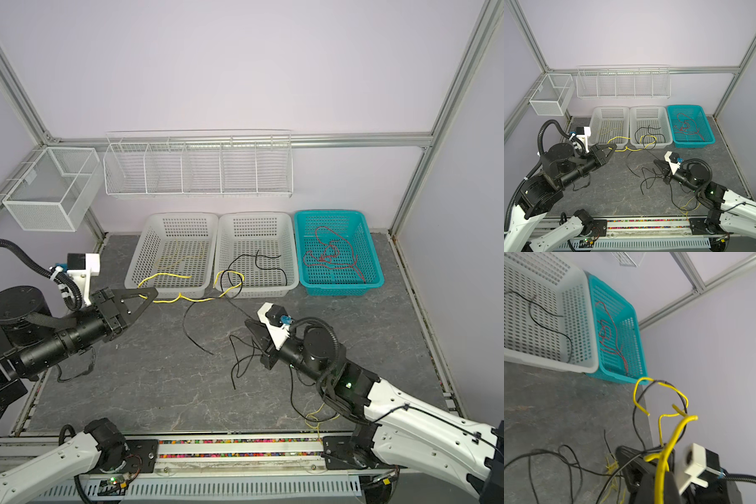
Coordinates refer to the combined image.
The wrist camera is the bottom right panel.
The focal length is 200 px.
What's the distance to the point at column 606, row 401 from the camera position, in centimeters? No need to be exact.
72 cm

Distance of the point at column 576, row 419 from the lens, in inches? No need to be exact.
24 in

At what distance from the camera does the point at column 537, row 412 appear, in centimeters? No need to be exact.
52 cm

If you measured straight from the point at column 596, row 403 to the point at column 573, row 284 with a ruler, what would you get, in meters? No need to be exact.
0.37 m

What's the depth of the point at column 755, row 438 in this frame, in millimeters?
691 mm

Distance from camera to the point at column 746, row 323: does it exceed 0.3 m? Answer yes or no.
yes

